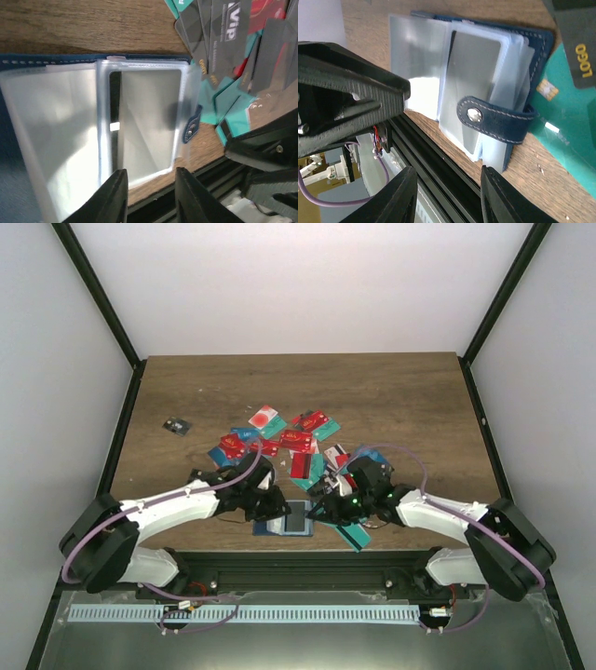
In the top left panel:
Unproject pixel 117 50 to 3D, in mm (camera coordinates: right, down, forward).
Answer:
(-21, -40, 114)

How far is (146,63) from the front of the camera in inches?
4.57

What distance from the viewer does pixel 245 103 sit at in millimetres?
236

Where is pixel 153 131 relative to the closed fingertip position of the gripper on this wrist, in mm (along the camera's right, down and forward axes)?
(2, -21, 43)

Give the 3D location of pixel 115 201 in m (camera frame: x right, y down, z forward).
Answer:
(-0.012, 0.031, 0.063)

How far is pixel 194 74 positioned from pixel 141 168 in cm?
8.4

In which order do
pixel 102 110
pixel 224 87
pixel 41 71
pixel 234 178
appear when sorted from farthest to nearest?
pixel 234 178 → pixel 224 87 → pixel 102 110 → pixel 41 71

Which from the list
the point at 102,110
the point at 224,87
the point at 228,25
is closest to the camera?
the point at 102,110

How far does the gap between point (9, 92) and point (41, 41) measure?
31mm

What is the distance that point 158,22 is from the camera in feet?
0.408

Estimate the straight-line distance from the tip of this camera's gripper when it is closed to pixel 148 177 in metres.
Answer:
0.061

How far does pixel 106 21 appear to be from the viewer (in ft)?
0.343

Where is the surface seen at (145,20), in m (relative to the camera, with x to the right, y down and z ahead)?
(-0.004, -0.060, 0.118)

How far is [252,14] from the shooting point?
17.6cm

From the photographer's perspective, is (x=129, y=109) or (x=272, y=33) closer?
(x=129, y=109)

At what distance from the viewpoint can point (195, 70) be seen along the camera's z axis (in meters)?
0.140

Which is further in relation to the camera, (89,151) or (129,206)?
(129,206)

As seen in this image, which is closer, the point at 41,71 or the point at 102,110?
the point at 41,71

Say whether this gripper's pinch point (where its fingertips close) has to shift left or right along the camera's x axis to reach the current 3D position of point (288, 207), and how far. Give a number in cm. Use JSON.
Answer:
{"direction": "right", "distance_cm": 8.5}

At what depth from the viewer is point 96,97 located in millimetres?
106

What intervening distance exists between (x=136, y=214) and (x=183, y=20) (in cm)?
18.4

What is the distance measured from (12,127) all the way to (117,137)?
0.190 feet

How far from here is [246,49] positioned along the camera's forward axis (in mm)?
195

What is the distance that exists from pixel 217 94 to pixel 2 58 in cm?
17.8

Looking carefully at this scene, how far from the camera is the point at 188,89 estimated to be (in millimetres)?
143

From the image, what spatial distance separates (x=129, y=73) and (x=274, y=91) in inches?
10.81

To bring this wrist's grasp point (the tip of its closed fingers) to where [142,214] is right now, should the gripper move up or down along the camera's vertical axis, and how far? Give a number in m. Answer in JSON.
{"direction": "down", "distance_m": 0.074}
